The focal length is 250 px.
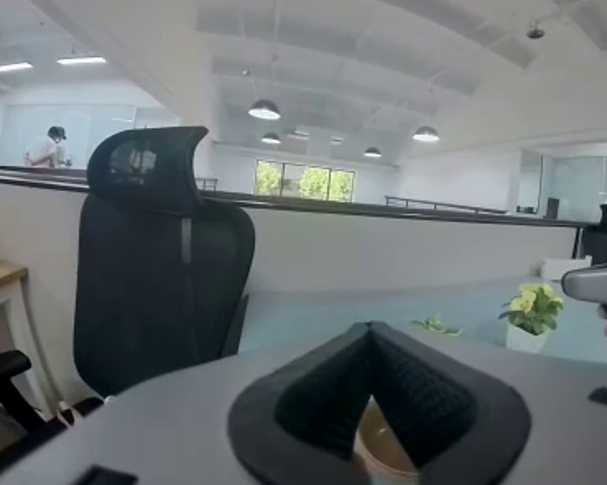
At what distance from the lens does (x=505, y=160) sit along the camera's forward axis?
10.911 ft

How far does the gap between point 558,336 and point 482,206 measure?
4.650 meters

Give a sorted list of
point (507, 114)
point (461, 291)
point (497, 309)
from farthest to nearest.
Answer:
point (507, 114) → point (461, 291) → point (497, 309)

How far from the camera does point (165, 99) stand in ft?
11.485

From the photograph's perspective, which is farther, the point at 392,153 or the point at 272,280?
the point at 392,153

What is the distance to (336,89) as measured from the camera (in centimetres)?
429.7

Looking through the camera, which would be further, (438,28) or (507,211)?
(507,211)

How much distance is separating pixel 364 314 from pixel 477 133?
4909 mm

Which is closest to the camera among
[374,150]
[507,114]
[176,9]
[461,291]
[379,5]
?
[461,291]

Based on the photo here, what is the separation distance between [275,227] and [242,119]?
5651mm

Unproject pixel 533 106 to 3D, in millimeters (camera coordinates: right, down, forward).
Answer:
(3608, -2101, 2450)

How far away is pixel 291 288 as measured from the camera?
2.355 ft

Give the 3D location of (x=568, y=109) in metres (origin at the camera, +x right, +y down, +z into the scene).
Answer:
(3.730, -1.803, 1.913)

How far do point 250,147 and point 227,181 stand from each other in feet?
3.094

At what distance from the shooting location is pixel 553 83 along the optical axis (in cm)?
201.0

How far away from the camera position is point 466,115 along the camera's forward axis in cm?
383.4

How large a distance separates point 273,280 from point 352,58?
4232mm

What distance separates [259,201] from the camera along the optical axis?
0.669 metres

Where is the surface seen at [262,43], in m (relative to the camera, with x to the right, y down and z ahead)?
(-0.871, -3.265, 3.427)

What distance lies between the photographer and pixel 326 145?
5.427m

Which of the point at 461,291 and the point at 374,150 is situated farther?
the point at 374,150

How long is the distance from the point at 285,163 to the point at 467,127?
405.5 cm

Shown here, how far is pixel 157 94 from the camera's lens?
3.256m
